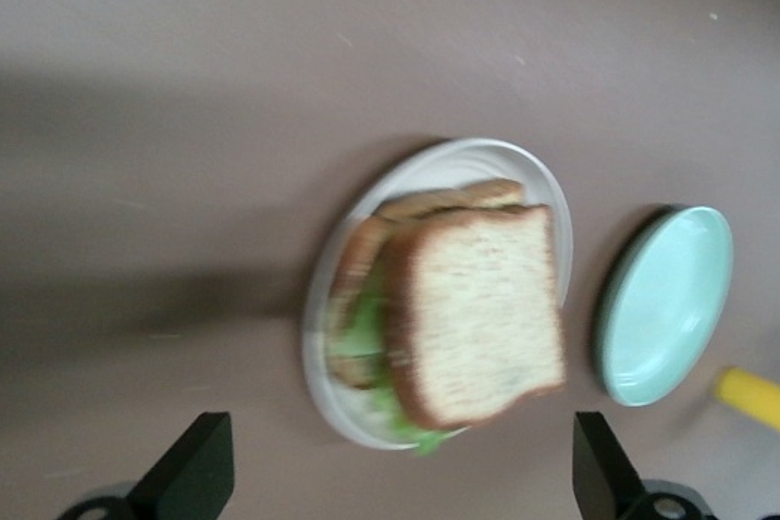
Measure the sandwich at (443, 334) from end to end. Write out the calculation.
Physical size ≈ 12.9 cm
Opposite edges: (430, 191), (452, 431)
Size in pixels = √((452 − 430)² + (431 − 191)²) = 241 px
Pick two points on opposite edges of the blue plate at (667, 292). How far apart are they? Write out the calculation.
Physical size ≈ 19.8 cm
Opposite edges: (622, 404), (701, 207)
Size in pixels = √((701 − 622)² + (404 − 207)²) = 212 px
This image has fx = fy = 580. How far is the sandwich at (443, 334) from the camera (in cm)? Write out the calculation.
Depth = focal length × physical size / size in pixels = 580 × 12.9 / 241 = 31.0 cm
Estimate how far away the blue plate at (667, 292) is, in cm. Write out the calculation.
Depth = focal length × physical size / size in pixels = 580 × 19.8 / 212 = 54.2 cm
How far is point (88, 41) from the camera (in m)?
0.222
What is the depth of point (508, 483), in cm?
49.4
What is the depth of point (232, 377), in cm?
30.0
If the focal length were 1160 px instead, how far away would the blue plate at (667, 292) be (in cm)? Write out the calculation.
Depth = focal length × physical size / size in pixels = 1160 × 19.8 / 212 = 108.3 cm
